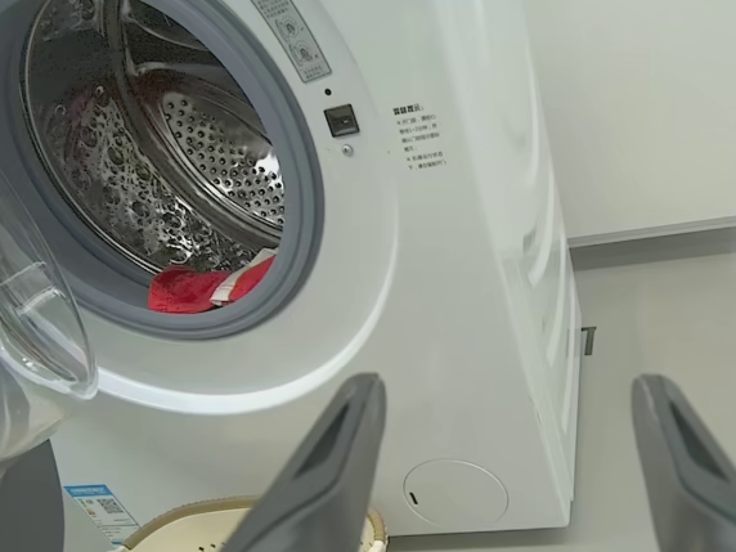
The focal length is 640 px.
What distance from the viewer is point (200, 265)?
654 millimetres

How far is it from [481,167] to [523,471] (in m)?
0.275

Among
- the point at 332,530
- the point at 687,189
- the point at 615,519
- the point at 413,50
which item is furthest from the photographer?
the point at 687,189

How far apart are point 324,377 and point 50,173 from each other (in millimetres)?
306

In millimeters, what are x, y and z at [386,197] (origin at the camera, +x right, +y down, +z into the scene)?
(14, -54, 452)

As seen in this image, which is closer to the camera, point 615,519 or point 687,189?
point 615,519

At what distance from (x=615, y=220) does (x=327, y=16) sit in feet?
2.311

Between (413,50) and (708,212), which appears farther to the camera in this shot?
(708,212)

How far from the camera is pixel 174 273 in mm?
631

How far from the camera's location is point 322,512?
0.079 meters

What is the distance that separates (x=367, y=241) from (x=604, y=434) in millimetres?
393

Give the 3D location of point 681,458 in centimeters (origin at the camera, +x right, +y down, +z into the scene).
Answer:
(4.1, 2.4, 7.7)

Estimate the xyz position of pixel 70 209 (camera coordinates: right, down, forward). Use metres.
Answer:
(-0.260, -0.057, 0.621)

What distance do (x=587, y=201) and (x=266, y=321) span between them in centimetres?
61.8

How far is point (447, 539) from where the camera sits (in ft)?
2.041

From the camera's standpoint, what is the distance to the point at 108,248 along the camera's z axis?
24.49 inches

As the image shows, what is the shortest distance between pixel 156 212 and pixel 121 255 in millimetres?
71

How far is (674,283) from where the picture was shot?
923mm

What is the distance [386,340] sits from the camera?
0.501 m

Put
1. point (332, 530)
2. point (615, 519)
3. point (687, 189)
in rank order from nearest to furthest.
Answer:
1. point (332, 530)
2. point (615, 519)
3. point (687, 189)

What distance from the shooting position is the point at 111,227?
2.106 feet

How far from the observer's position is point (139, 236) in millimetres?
652

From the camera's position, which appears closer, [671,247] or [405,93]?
[405,93]
